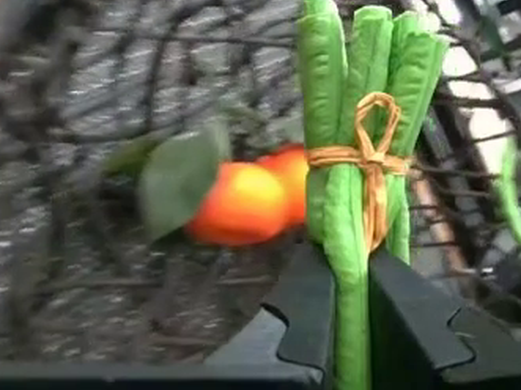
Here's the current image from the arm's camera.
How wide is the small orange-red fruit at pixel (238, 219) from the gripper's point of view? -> about 0.038 m
